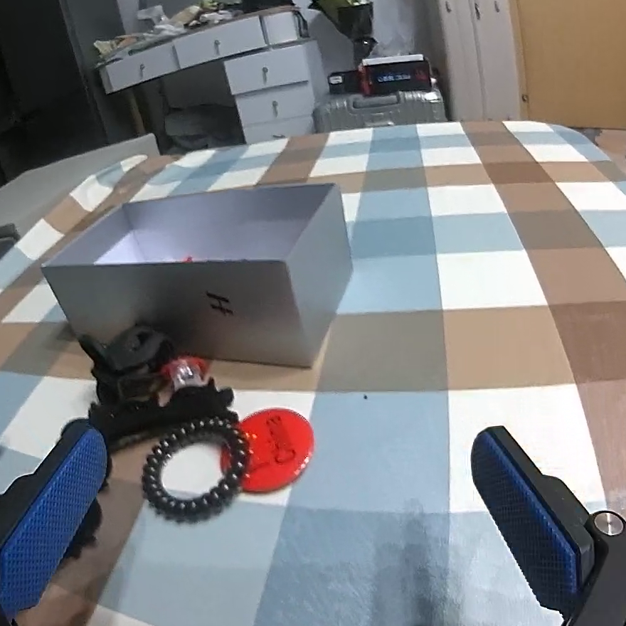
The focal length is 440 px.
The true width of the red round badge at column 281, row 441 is 1.1 in.
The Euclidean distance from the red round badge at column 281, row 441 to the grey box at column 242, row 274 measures 3.1 in.
